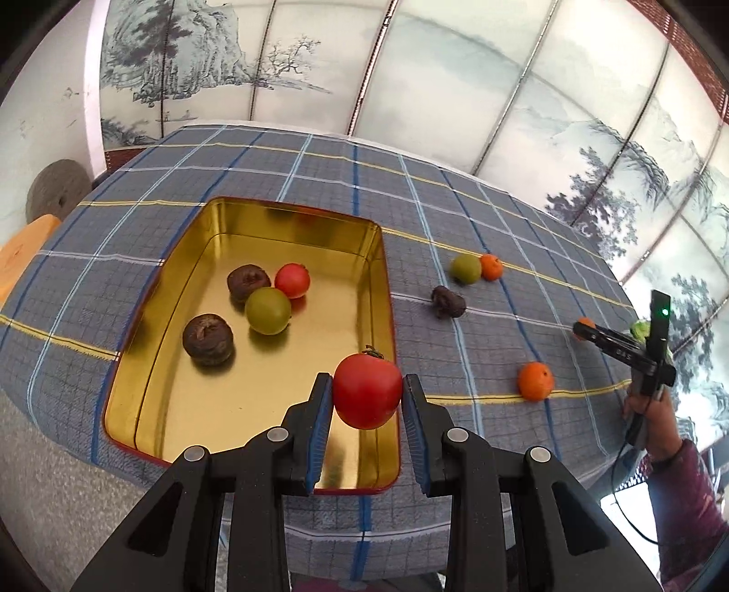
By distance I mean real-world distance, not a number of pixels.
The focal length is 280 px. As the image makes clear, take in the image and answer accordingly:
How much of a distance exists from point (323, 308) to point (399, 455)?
0.490 feet

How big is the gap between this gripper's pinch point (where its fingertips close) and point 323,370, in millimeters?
90

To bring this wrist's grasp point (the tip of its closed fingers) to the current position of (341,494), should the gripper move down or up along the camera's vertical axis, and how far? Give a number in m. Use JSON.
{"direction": "down", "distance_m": 0.061}

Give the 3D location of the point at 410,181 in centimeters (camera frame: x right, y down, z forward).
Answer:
(8.5, -23.8, 48.4)

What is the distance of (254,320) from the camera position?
0.642 feet

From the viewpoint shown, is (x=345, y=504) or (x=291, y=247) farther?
(x=291, y=247)

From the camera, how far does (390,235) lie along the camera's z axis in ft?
1.145

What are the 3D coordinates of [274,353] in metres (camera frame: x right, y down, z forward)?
(-0.071, 0.035, 0.210)

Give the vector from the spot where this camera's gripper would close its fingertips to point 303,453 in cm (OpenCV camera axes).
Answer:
(-1.7, 0.5, -6.2)

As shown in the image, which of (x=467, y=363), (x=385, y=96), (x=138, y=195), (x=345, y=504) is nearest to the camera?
(x=345, y=504)

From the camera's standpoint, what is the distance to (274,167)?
1.287 feet

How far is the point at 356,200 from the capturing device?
0.385 m

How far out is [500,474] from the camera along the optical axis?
6.0 cm

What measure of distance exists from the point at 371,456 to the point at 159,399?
15.9 cm

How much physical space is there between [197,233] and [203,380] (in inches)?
5.22

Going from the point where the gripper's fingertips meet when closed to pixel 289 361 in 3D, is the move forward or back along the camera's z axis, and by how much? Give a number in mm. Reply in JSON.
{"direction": "forward", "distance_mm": 78}

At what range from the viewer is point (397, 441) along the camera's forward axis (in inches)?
5.65

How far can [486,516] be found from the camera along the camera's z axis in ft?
0.140

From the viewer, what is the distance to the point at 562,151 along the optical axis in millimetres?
742

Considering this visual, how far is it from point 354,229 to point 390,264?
0.063 metres

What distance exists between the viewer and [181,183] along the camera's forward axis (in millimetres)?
313

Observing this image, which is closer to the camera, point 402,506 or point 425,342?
point 402,506

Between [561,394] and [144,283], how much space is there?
1.528 feet

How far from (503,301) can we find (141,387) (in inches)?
15.42

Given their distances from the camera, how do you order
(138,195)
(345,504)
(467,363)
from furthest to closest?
(138,195) → (467,363) → (345,504)

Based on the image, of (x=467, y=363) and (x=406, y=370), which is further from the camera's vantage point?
(x=467, y=363)

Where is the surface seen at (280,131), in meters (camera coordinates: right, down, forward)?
(-0.188, -0.391, 0.510)
